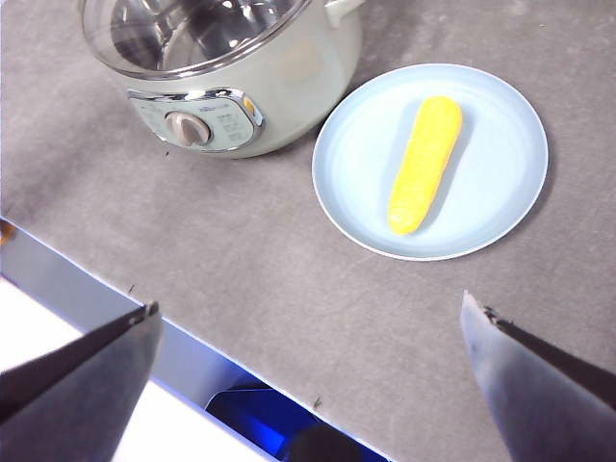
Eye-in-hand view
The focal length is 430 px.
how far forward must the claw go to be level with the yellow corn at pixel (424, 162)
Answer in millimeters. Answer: 244 millimeters
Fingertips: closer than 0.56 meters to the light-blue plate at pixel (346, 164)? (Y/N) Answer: Y
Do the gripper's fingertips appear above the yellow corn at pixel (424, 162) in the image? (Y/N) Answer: N
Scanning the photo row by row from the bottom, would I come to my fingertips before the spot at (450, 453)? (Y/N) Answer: N
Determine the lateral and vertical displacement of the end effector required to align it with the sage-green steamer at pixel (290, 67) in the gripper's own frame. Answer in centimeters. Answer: left 2.0 centimeters / up 6.7 centimeters
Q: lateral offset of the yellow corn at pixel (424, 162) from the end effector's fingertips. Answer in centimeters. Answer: right 9.2 centimeters
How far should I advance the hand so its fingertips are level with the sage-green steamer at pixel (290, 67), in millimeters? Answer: 270 millimeters
